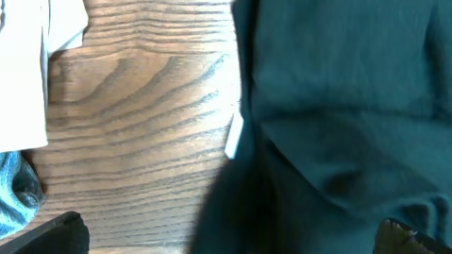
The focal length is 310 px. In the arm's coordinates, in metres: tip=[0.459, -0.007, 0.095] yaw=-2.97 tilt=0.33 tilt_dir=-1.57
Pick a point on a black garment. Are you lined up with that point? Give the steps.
Black garment: pixel (386, 42)
Spot straight below the gripper: (220, 152)
Gap right in the picture ≈ 0.103 m
Gap up in the picture ≈ 0.071 m
Picture right, in the arm's axes = (cos(yaw), sin(yaw)) = (cos(-2.97), sin(-2.97)) = (-0.985, -0.171)
Picture up, in the arm's axes = (-sin(yaw), cos(yaw)) = (0.171, -0.985)
Move = gap right · picture right + gap up · picture up = 0.103 · (-0.985, -0.171) + 0.071 · (0.171, -0.985) = (-0.089, -0.088) m
Goal = tip + move = (0.459, -0.007) + (-0.089, -0.088) = (0.370, -0.095) m
Length of the move = √((-0.089)² + (-0.088)²) = 0.125 m
Lined up (within 0.02 m)? 0.125 ≥ 0.02, so no
